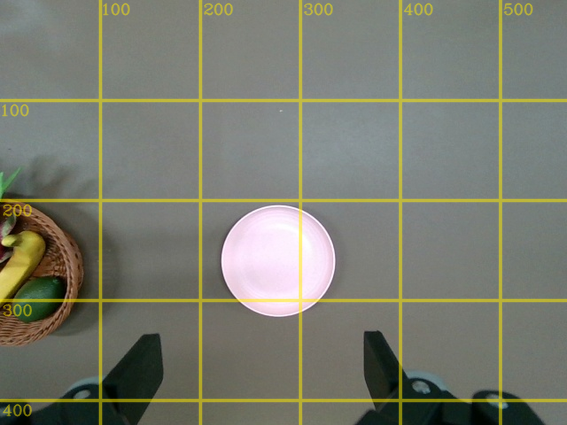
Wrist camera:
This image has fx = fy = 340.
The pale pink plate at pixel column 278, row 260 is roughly 0.198 m across.
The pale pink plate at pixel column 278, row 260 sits 0.607 m from the camera.
